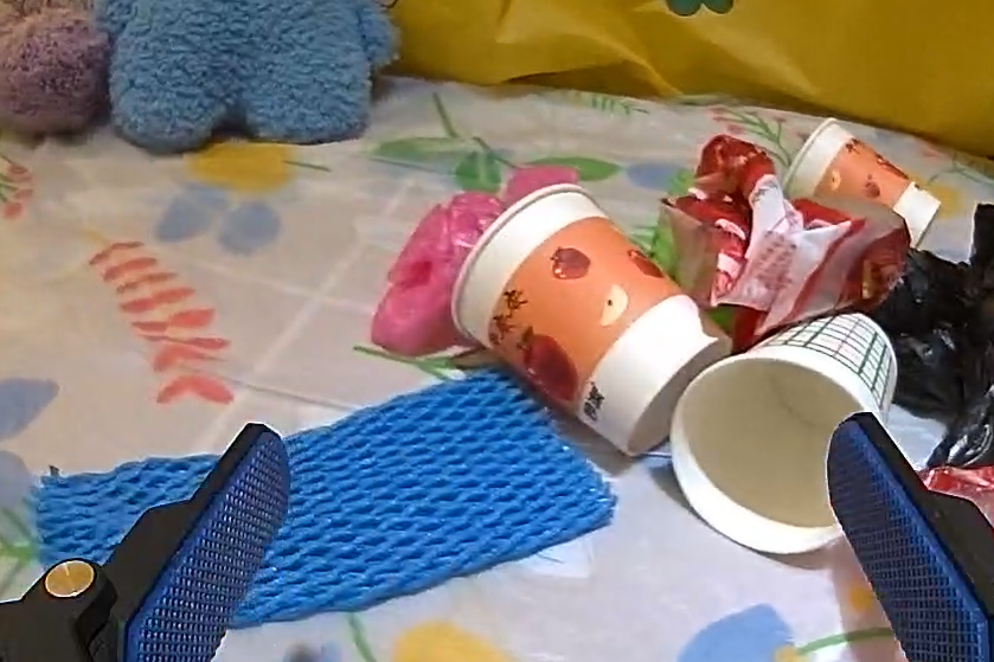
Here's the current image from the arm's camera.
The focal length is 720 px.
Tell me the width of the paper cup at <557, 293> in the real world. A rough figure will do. Just about 6 cm.
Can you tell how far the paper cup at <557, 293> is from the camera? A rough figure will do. 23 cm from the camera.
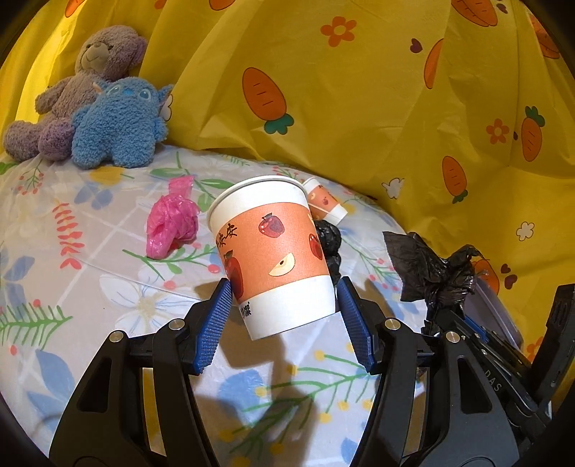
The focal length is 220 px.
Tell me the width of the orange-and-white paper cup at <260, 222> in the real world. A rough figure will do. Just about 5 cm.
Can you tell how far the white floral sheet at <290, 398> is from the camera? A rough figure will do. 14 cm from the camera.
